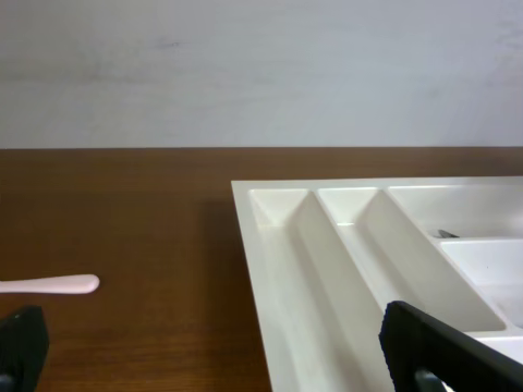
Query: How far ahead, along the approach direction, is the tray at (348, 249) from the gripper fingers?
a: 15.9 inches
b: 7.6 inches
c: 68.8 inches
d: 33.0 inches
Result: b
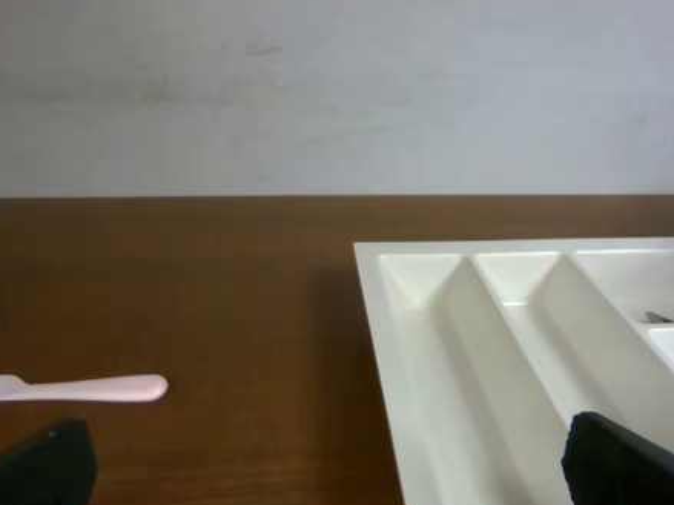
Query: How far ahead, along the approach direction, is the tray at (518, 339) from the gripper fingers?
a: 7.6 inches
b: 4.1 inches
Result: a
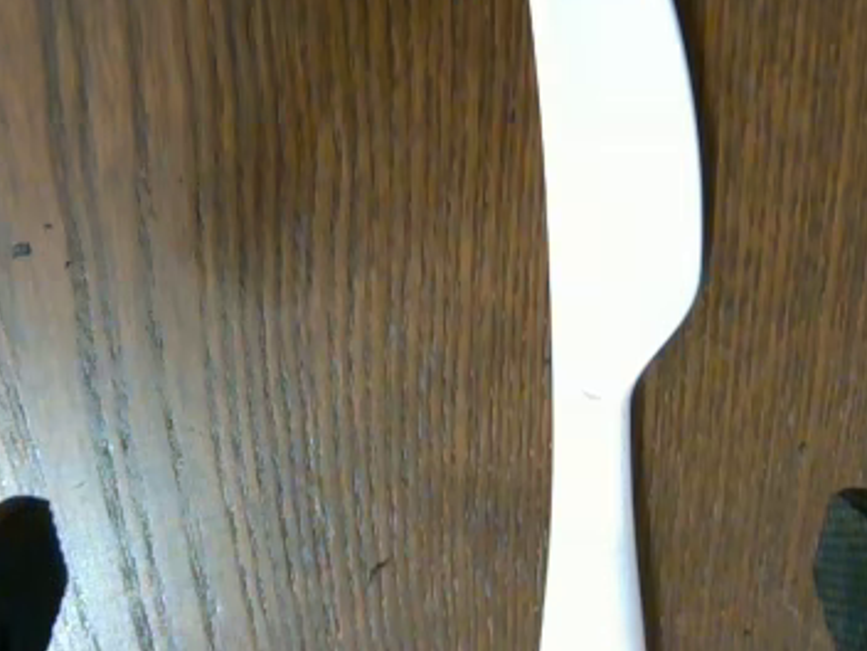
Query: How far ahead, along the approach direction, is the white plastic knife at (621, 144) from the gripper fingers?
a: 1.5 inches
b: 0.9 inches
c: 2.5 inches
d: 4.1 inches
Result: a
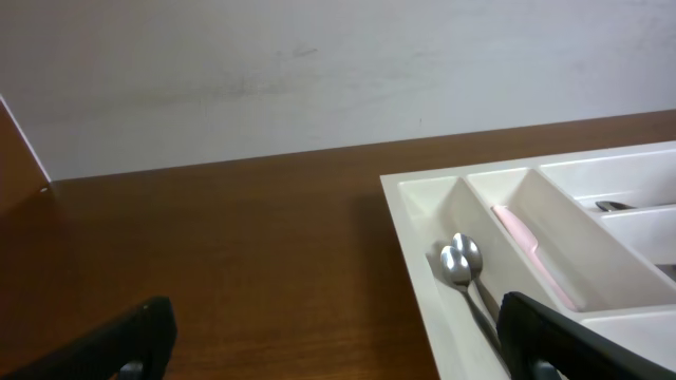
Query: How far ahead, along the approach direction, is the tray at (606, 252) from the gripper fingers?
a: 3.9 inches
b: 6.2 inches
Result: b
